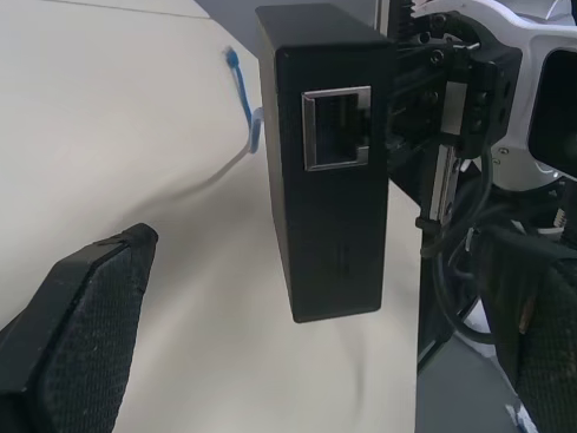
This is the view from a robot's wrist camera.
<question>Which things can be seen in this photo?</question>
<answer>A black box with a metal-rimmed opening, a pale tabletop, a thin blue strip or cord, dark gripper fingers, and robotic hardware with black cables are in view.</answer>
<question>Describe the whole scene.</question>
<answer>A black rectangular box with a metal-framed square opening is seen above or on a pale tabletop, with a thin blue strip or cord behind it. Dark textured gripper fingers show at the left and right edges. Black and white robotic hardware with cables fills the right side.</answer>
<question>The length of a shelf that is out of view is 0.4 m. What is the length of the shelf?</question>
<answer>0.4 m</answer>
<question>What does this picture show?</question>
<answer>It shows a black box with a metal-rimmed square opening at a pale table, next to robotic hardware and between dark gripper fingers.</answer>
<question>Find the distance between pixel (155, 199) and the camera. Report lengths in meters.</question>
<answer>~0.27m</answer>
